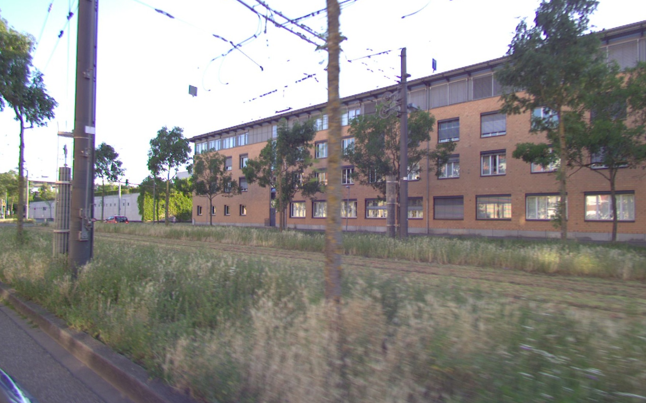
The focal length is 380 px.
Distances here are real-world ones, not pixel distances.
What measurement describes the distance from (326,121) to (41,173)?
43.8 m

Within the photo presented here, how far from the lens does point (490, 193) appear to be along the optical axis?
30828 millimetres

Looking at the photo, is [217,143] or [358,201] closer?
[358,201]

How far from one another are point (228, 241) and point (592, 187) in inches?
972

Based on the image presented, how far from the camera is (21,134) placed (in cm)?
1211

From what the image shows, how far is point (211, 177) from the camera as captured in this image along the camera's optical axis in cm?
4795

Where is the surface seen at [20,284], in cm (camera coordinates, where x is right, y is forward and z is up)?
(-562, 703, -150)

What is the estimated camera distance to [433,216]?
3413cm

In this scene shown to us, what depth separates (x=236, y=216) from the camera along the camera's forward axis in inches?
2104

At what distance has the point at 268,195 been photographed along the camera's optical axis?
4910 cm

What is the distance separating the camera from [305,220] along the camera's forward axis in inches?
1749

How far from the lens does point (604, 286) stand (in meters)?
8.06

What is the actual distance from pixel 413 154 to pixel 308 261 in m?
20.4

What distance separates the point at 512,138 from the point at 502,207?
5.34m

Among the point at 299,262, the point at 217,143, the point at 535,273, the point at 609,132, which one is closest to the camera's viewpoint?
the point at 535,273

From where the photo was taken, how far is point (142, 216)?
7304 cm

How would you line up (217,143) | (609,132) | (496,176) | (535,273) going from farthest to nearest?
(217,143) > (496,176) > (609,132) > (535,273)

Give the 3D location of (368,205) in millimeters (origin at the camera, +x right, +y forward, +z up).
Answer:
(4682, 39120, -388)

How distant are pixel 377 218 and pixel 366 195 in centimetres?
252

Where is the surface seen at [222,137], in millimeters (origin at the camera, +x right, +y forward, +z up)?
(-15089, 56756, 9335)

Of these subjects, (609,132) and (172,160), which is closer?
(609,132)

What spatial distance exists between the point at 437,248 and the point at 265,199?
38.8 m
